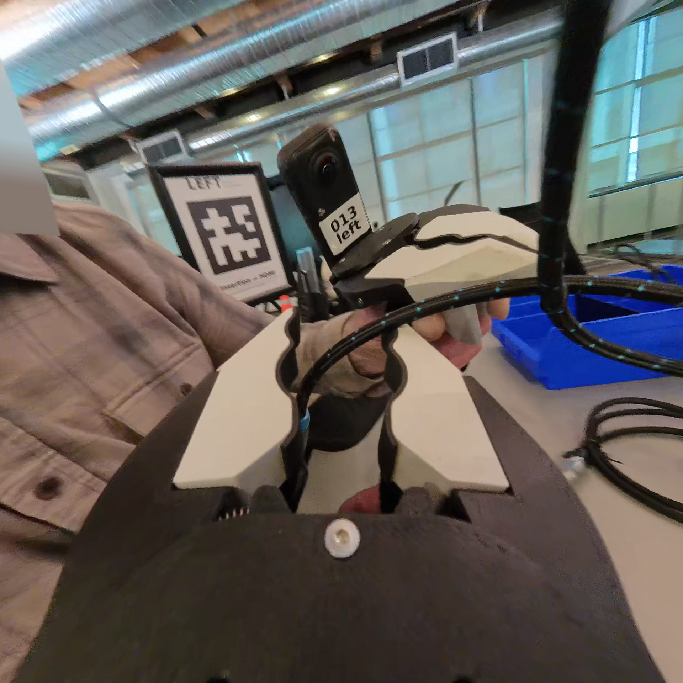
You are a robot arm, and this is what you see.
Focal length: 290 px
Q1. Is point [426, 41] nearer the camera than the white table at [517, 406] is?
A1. Nope

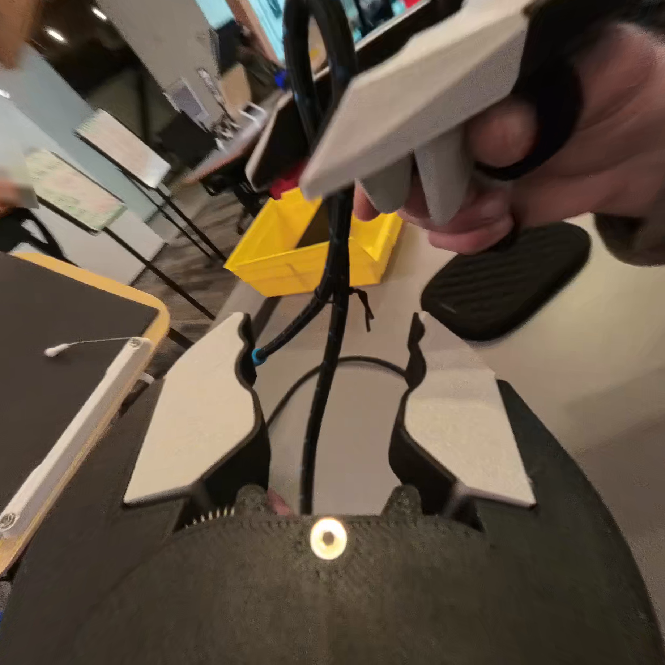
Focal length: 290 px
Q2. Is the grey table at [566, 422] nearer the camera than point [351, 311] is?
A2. Yep

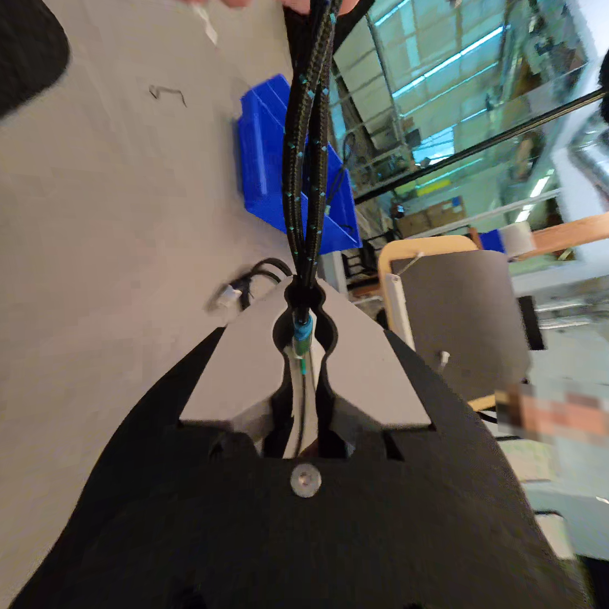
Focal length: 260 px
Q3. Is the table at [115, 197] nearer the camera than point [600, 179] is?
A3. Yep

